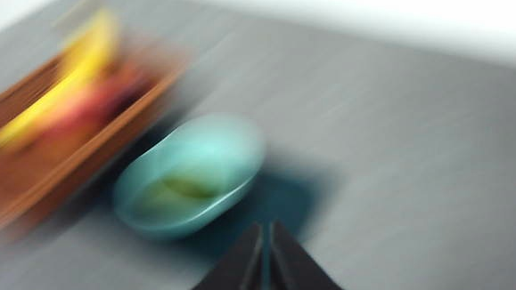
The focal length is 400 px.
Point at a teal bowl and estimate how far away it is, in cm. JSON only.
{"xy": [201, 169], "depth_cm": 48.1}
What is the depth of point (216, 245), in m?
0.43
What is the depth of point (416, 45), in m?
0.68
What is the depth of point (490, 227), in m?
0.43
